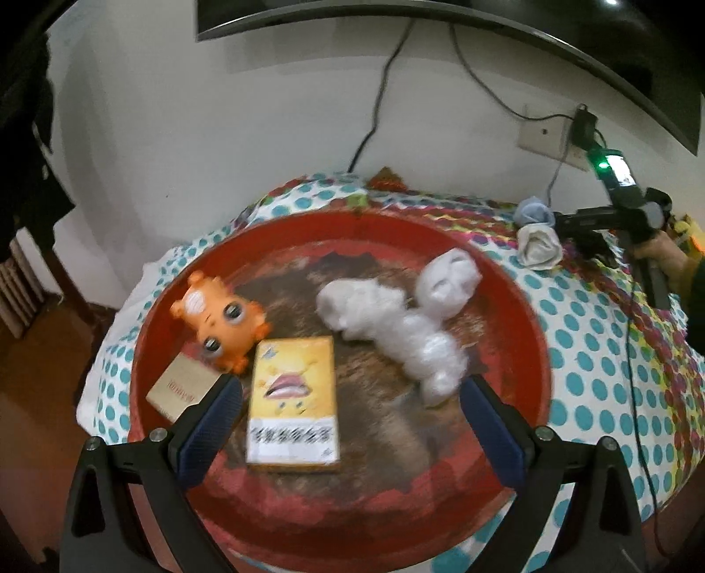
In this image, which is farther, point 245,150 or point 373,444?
point 245,150

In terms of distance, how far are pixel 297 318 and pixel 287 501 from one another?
5.88 inches

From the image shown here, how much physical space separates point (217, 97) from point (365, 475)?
1.877ft

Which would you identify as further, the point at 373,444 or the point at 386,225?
the point at 386,225

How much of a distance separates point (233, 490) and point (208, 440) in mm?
96

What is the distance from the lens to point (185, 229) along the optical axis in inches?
22.36

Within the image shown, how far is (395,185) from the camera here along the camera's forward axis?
42.0 centimetres

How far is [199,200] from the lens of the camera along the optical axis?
0.51 meters

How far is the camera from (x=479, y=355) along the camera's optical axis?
0.20 metres

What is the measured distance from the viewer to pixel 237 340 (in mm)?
180

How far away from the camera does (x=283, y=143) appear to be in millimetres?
410

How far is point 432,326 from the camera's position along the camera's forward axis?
0.571 ft

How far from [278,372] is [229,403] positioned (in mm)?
71

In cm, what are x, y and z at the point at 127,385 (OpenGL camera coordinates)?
(-32.4, -12.4, -27.9)

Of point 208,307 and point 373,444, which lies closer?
point 373,444

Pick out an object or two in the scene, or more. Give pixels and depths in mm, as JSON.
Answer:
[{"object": "red tray", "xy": [520, 318], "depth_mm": 191}, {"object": "yellow box", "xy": [293, 397], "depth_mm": 149}]

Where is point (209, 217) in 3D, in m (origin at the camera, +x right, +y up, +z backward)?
(-0.323, 0.185, -0.539)

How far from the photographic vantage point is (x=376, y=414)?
0.560ft
